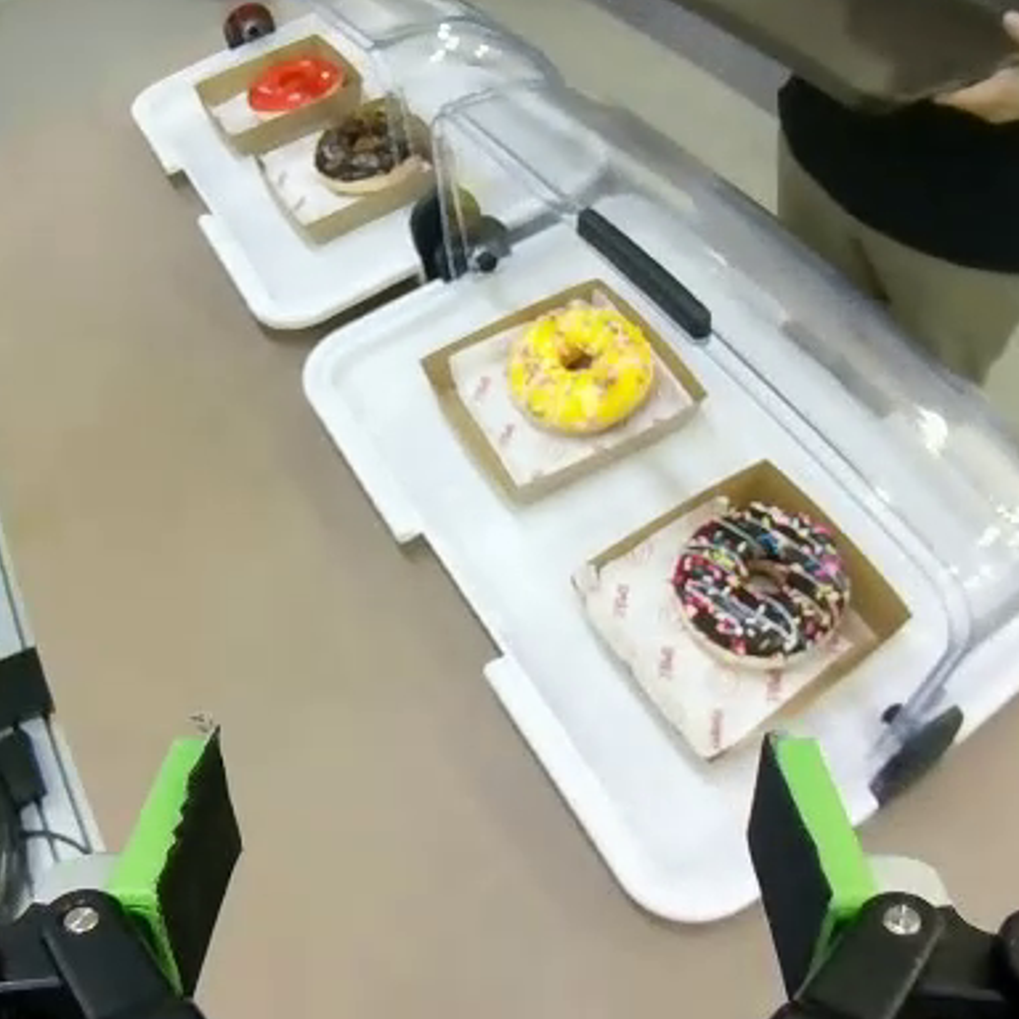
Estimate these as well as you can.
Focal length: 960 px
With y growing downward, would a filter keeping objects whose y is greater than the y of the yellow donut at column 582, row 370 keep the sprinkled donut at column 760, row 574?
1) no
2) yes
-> 2)
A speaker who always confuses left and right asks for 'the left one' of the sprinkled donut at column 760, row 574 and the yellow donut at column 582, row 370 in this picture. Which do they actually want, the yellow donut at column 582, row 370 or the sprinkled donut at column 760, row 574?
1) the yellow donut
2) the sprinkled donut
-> 2)
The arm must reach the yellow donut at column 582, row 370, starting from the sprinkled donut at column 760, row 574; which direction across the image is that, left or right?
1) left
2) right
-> 1)
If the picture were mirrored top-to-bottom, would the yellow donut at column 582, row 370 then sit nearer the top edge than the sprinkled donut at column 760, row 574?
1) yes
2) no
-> 2)
